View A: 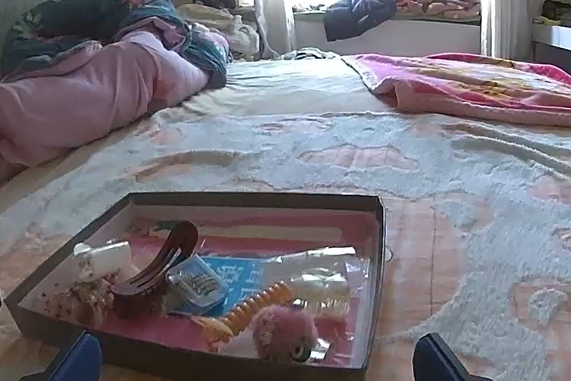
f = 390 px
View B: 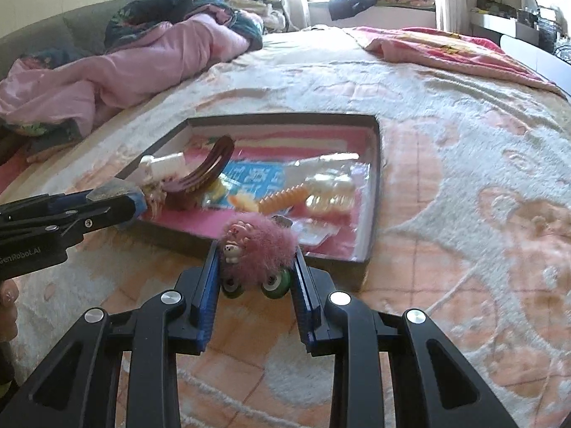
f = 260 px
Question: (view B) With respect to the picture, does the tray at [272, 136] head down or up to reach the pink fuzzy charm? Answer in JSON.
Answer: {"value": "down"}

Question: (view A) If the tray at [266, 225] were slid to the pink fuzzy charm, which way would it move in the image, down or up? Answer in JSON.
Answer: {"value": "down"}

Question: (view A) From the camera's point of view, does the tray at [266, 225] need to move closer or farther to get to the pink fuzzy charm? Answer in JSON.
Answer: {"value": "closer"}

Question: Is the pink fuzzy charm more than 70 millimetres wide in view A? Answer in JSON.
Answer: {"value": false}

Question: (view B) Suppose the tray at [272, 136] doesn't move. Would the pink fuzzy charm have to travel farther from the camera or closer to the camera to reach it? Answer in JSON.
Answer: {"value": "farther"}

